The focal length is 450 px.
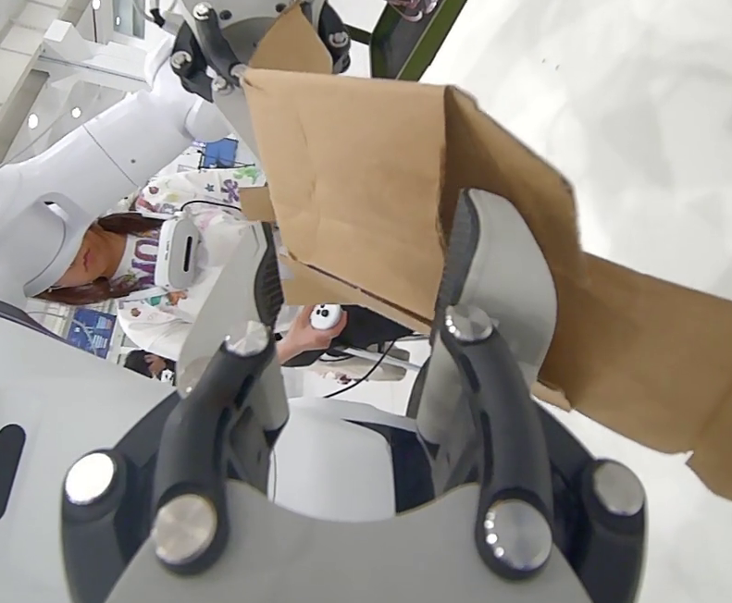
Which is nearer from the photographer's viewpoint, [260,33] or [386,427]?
[260,33]

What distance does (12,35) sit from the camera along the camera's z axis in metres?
4.40

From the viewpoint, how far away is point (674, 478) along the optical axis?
27.0 cm

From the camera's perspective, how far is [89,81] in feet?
15.71

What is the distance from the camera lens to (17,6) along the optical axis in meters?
4.57

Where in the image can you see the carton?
[366, 163]

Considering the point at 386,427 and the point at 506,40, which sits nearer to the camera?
the point at 506,40

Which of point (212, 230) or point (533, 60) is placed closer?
point (533, 60)

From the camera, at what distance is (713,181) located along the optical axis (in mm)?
243

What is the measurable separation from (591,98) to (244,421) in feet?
1.20

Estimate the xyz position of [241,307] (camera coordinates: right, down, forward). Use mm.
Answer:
(-28, 1, 98)

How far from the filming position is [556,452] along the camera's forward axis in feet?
0.26

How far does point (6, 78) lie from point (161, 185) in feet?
17.21

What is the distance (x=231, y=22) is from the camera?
0.18 metres

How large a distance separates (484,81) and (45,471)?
0.56 meters

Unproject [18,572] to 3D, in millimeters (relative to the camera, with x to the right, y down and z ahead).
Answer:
(-261, 204, 343)

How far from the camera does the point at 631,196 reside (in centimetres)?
29.7

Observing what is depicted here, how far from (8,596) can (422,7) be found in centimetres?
119.2
